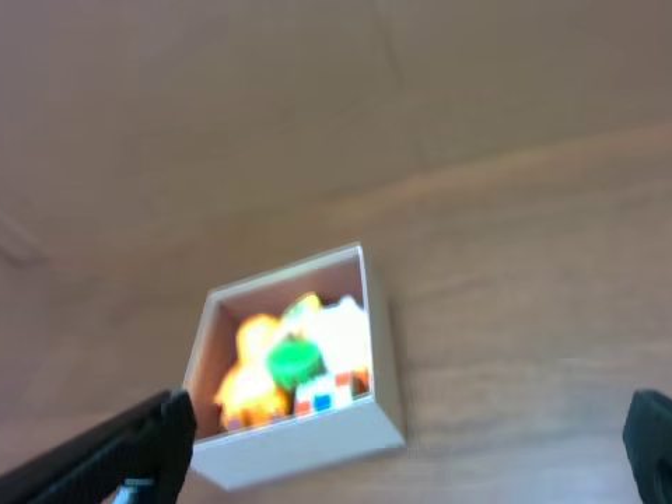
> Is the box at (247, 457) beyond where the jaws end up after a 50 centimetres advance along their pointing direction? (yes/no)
No
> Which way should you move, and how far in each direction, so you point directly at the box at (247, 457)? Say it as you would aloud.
Fourteen centimetres to the left, twenty-seven centimetres down
